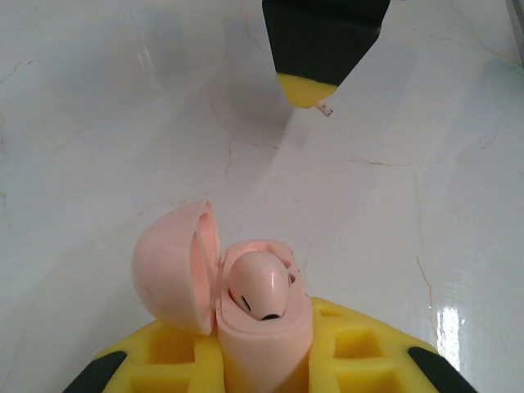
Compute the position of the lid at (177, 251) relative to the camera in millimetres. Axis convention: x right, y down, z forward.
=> -17, 11, 62
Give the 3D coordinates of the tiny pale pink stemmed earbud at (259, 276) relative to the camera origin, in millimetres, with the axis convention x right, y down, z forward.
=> -1, 17, 66
